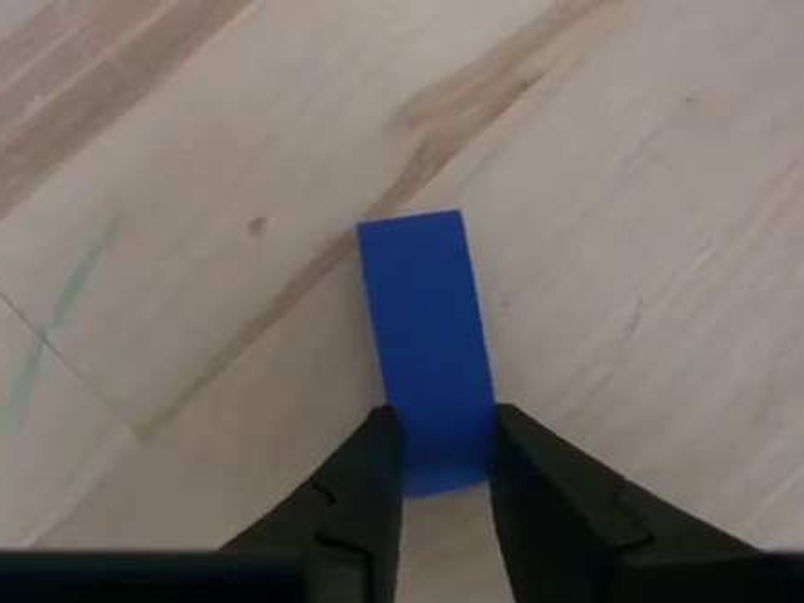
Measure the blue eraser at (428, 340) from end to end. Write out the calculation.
Real span ≈ 4.5 cm
Endpoints: (406, 218), (457, 490)
Apparent span = √((457 − 406)² + (490 − 218)²) = 277 px
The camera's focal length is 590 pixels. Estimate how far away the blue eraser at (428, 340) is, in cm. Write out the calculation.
Depth = focal length × real span / apparent span = 590 × 4.5 / 277 = 9.6 cm
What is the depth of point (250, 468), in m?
0.095
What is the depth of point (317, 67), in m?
0.094
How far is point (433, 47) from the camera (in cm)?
9.6
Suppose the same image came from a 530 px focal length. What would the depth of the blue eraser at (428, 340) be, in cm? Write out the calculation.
Depth = focal length × real span / apparent span = 530 × 4.5 / 277 = 8.6 cm
